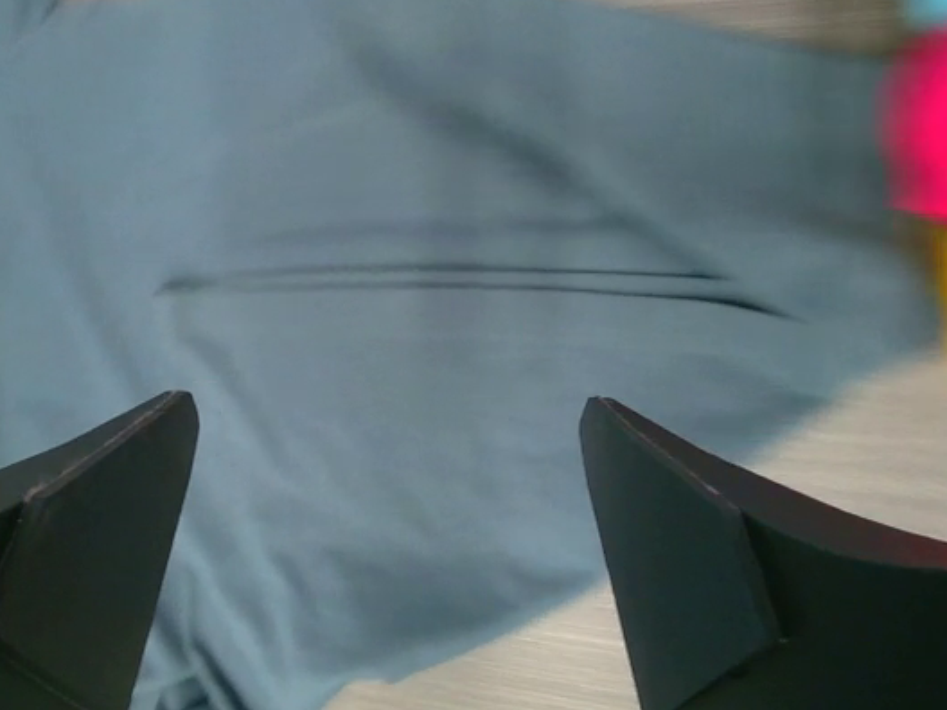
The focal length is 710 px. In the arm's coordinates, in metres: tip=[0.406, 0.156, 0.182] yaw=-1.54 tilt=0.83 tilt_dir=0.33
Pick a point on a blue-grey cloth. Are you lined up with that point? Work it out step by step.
Blue-grey cloth: at (399, 213)
Where the gripper would land, going straight down: (506, 335)
Error right in the image ≈ -0.048 m
Error up in the image ≈ 0.053 m
Image right, in the arm's axes = (cos(yaw), sin(yaw)) = (cos(-1.54), sin(-1.54)) = (0.031, -1.000)
Image up, in the arm's axes = (-sin(yaw), cos(yaw)) = (1.000, 0.031)
Move = error right × image right + error up × image up = -0.048 × (0.031, -1.000) + 0.053 × (1.000, 0.031) = (0.052, 0.050) m
New position = tip + move = (0.406, 0.156) + (0.052, 0.050) = (0.458, 0.206) m
Distance to move = √(0.052² + 0.050²) = 0.072 m
Lined up (within 0.02 m)? 0.072 ≥ 0.02, so no
